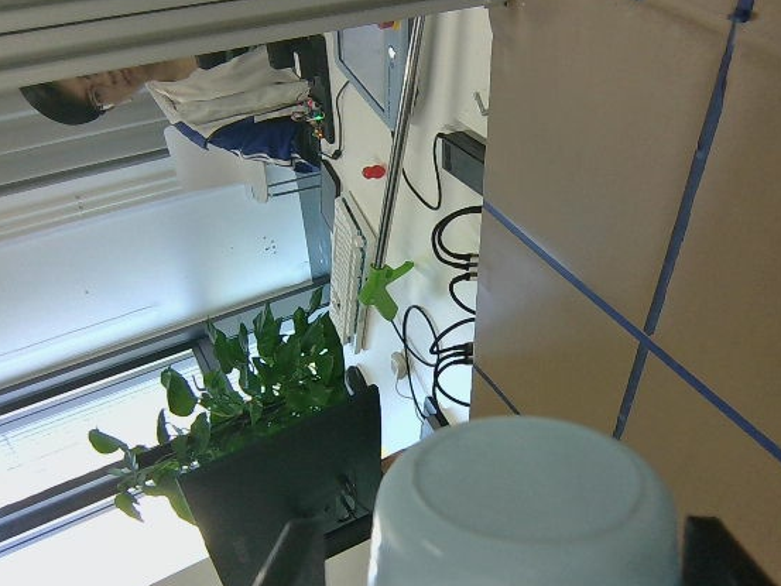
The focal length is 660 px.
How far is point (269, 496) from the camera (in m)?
1.041
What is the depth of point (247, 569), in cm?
114.0
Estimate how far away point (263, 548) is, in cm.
112.5
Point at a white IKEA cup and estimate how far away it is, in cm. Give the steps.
Pixel: (524, 528)
Edge pixels: (373, 529), (675, 529)
Apparent size = 675 - 373 = 302 px
Actual size ≈ 5.9 cm
Distance = focal length · actual size / apparent size = 660 · 5.9 / 302 = 12.9 cm
